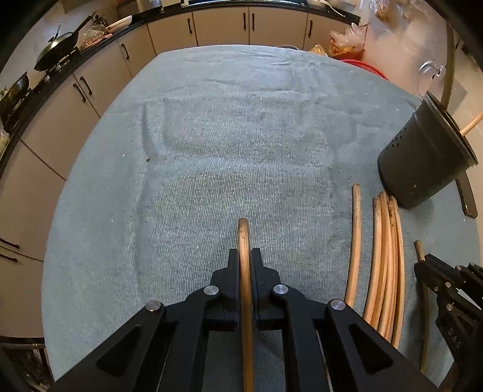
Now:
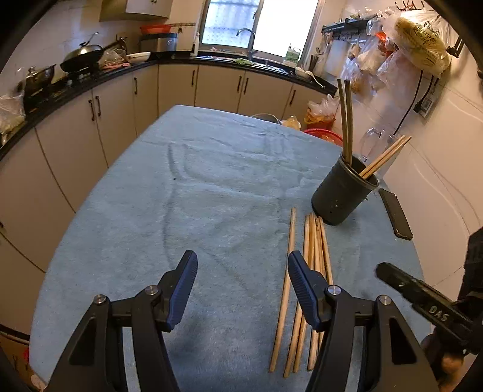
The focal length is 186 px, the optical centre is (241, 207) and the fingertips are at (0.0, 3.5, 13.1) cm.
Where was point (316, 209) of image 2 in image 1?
[386, 183]
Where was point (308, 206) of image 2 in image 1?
[375, 178]
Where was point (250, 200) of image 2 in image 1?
[278, 180]
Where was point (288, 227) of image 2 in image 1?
[350, 225]
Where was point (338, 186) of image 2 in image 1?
[426, 148]
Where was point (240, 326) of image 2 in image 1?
out of view
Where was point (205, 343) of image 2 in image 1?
out of view
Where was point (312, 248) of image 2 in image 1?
[385, 265]
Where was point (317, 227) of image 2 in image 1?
[391, 220]
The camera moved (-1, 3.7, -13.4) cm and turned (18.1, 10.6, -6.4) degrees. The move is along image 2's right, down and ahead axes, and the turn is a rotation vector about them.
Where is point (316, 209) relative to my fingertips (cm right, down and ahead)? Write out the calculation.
Same point in image 1: (386, 183)
Lens distortion: significant, but it mostly cancels in the depth
Corrected for the turn = (386, 183) rotated by (-18.1, -10.6, 6.4) degrees = (338, 255)
Disparity in y = 255 - 209 = 46 px
Pixels from centre = 255 - 207 = 48 px
Depth = (focal length * move down - pixels from centre * move ahead) / disparity = (186 * 3.7 - 48 * (-13.4)) / 46 = (688.2 - (-643.2)) / 46 = 1331.4 / 46 = 28.9 cm
Right of the camera ≈ 12.4 cm
Down from the camera ≈ 0.4 cm
From the fingertips = (right, down, depth) - fingertips = (12.4, 0.4, 28.9) - (0.0, 3.5, 13.1) = (12.4, -3.1, 15.8) cm
Between the fingers? no
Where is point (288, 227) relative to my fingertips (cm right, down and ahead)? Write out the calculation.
Same point in image 1: (350, 225)
Lens distortion: significant, but it mostly cancels in the depth
Corrected for the turn = (350, 225) rotated by (-18.1, -10.6, 6.4) degrees = (309, 295)
Disparity in y = 295 - 227 = 68 px
Pixels from centre = 295 - 207 = 88 px
Depth = (focal length * move down - pixels from centre * move ahead) / disparity = (186 * 3.7 - 88 * (-13.4)) / 68 = (688.2 - (-1179.2)) / 68 = 1867.4 / 68 = 27.5 cm
Right of the camera ≈ 7.2 cm
Down from the camera ≈ 3.0 cm
From the fingertips = (right, down, depth) - fingertips = (7.2, 3.0, 27.5) - (0.0, 3.5, 13.1) = (7.2, -0.5, 14.4) cm
Between the fingers? no
